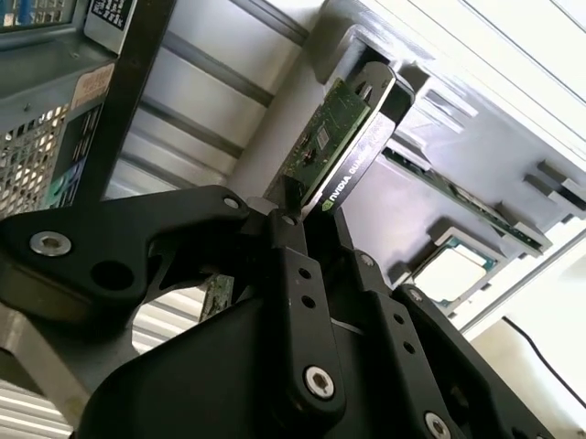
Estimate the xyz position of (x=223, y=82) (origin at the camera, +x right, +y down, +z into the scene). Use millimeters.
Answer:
(-39, -79, 209)

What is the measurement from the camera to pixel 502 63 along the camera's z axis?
0.674 feet

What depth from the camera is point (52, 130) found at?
0.500 feet

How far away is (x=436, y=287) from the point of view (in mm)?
268

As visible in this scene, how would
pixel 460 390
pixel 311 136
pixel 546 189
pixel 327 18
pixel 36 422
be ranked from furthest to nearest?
1. pixel 36 422
2. pixel 546 189
3. pixel 327 18
4. pixel 311 136
5. pixel 460 390

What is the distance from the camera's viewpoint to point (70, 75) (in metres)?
0.14

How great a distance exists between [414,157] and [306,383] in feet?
0.56

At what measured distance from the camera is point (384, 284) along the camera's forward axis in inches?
4.42

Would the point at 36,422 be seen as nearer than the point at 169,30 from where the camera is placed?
No

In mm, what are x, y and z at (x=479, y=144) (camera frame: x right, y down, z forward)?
(117, -46, 224)

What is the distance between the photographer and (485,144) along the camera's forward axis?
0.735 feet

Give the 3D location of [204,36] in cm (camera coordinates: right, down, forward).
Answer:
(-4.8, -9.9, 19.6)

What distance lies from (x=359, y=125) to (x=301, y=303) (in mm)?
71

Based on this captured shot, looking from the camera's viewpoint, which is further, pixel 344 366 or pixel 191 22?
pixel 191 22

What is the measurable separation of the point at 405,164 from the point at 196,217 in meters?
0.15

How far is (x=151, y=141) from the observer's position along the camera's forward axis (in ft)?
0.75

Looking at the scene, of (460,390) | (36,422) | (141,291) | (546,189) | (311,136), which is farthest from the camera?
(36,422)

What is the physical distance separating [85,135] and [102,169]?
27 millimetres

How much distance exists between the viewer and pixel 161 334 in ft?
1.07

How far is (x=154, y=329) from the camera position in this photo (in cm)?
32.3

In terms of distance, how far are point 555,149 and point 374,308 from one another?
0.21m

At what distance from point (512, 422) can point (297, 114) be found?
0.18 metres

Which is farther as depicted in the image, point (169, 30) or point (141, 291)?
point (169, 30)
